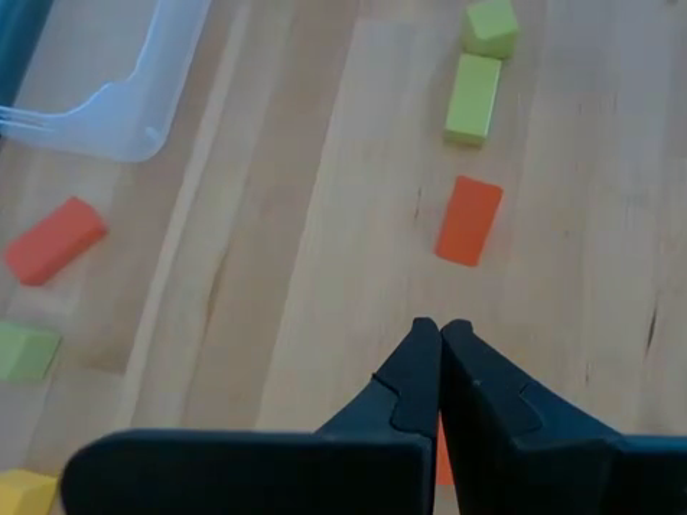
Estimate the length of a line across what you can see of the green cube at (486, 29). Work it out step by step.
True span ≈ 3.6 cm
Opposite edges: (465, 29), (517, 29)
Apparent span = 517 − 465 = 52 px
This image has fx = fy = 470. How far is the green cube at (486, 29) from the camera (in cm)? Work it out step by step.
Depth = focal length × true span ÷ apparent span = 470 × 3.6 ÷ 52 = 32.5 cm
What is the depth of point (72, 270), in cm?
32.4
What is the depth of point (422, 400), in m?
0.07
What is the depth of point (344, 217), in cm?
32.6
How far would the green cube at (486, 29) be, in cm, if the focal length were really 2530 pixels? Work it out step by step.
Depth = focal length × true span ÷ apparent span = 2530 × 3.6 ÷ 52 = 175.2 cm
